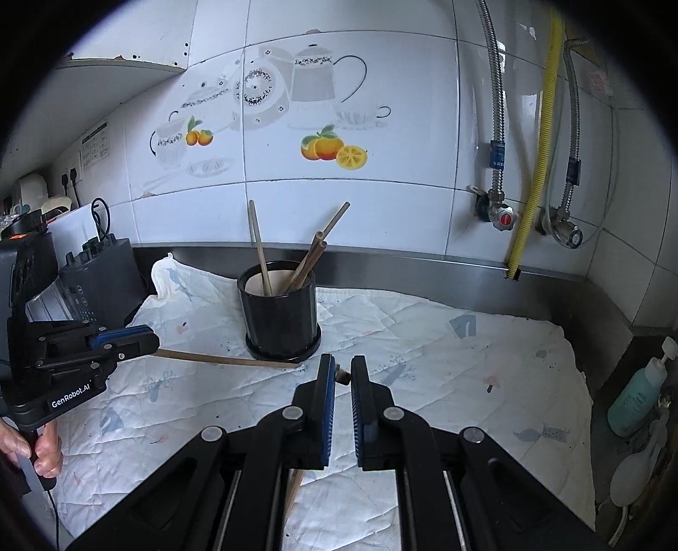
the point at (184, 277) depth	46 cm.
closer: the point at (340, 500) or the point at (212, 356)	The point at (340, 500).
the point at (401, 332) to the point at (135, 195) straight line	63 cm.
